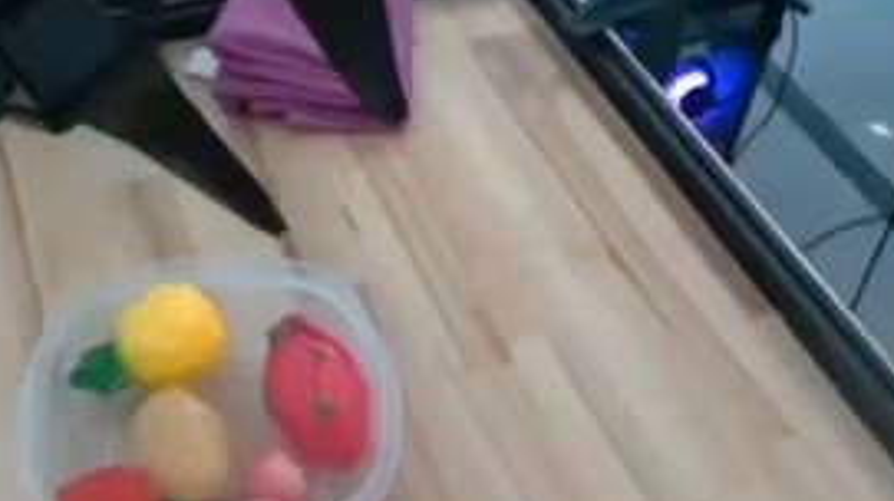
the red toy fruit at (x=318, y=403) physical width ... 5 centimeters
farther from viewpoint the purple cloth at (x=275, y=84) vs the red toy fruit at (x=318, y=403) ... the purple cloth
